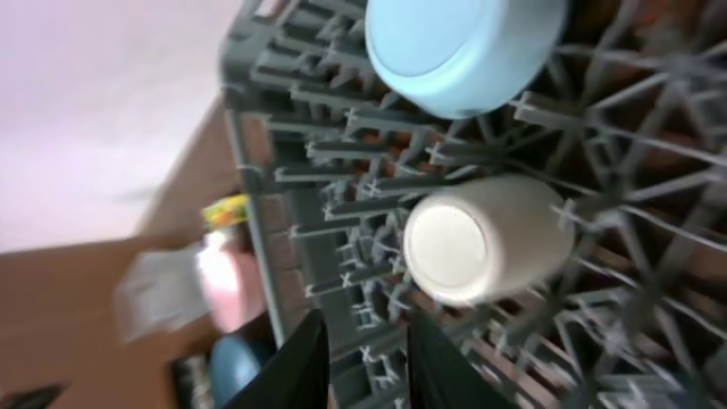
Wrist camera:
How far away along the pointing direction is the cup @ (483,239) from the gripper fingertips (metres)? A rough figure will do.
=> approx. 0.08 metres
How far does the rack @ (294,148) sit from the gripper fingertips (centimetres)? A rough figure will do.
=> approx. 34 centimetres
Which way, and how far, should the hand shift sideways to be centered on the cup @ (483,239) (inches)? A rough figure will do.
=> 2 inches right
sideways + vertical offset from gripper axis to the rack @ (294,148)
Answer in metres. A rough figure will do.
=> 0.08 metres left, 0.04 metres down
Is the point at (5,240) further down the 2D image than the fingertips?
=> no
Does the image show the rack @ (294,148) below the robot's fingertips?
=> no
